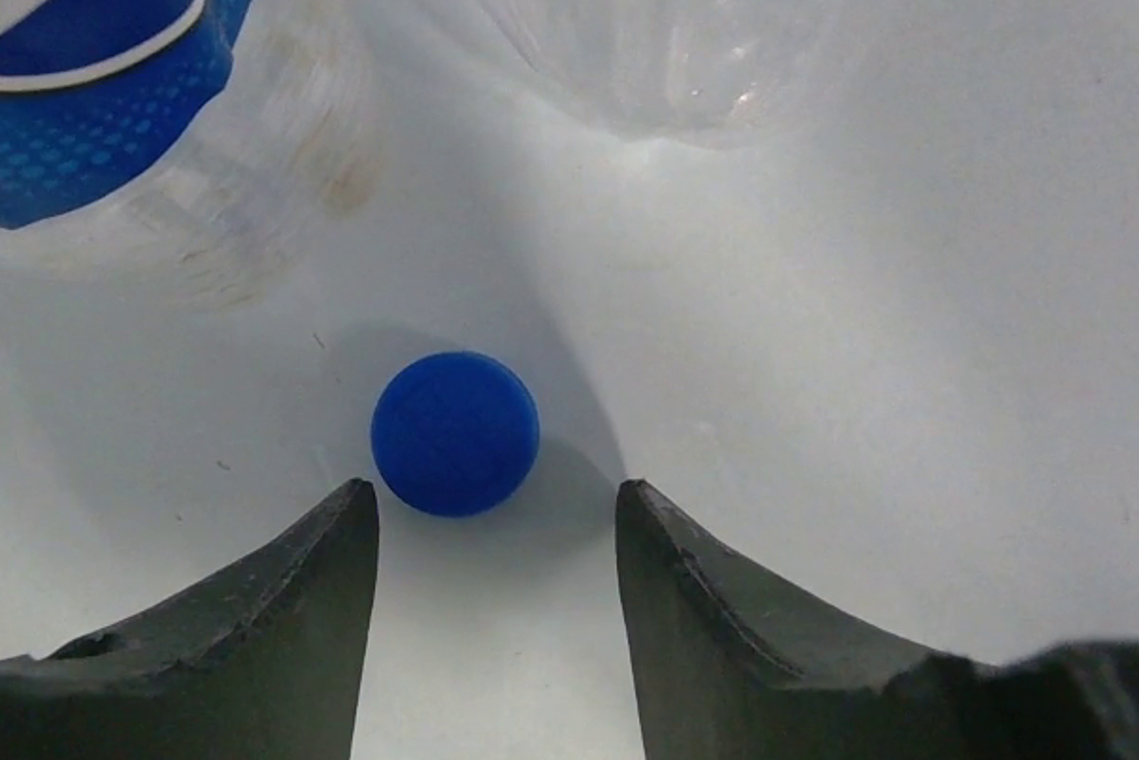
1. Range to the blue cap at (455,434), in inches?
Looks like 5.6 inches.
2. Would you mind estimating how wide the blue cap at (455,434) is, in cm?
About 3.0 centimetres.
